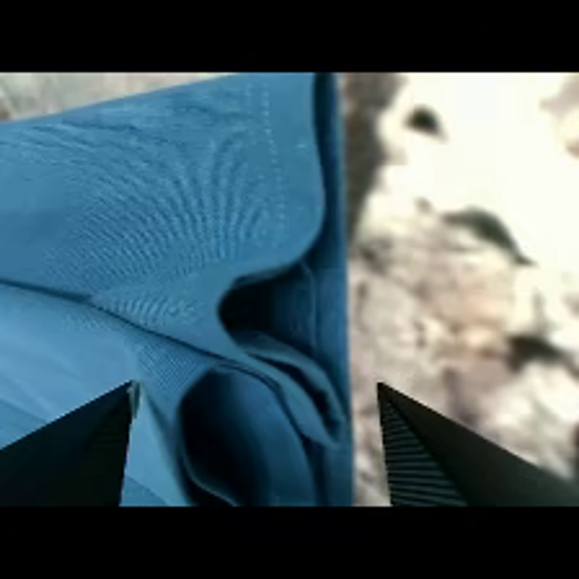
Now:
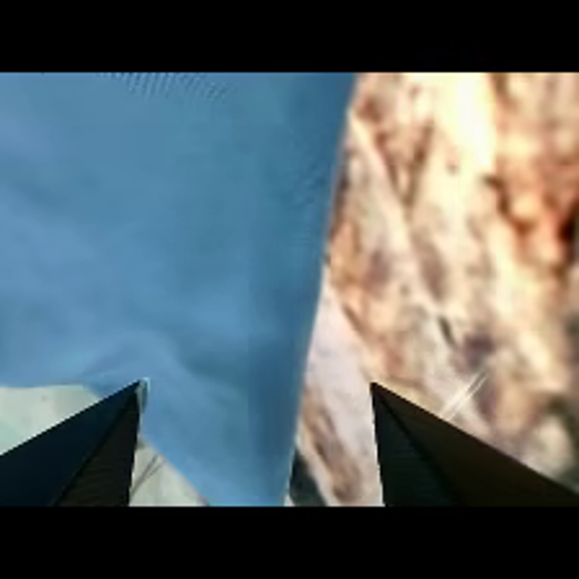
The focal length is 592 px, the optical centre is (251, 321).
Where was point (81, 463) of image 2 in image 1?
on the gripper
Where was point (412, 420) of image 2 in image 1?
on the gripper
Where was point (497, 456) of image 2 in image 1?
on the gripper
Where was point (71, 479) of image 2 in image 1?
on the gripper
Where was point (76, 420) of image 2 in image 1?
on the gripper
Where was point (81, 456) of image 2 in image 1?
on the gripper
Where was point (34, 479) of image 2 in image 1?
on the gripper
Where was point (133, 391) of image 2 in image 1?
on the gripper
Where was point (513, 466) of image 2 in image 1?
on the gripper
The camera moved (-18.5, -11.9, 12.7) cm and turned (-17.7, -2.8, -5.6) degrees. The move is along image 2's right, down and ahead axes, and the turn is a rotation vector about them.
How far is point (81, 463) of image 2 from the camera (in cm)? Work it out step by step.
In image 1: it moves with the camera, so can't triangulate
Depth by eye ≈ 14.4 cm
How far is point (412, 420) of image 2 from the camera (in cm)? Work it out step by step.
In image 1: it moves with the camera, so can't triangulate
Depth by eye ≈ 16.5 cm
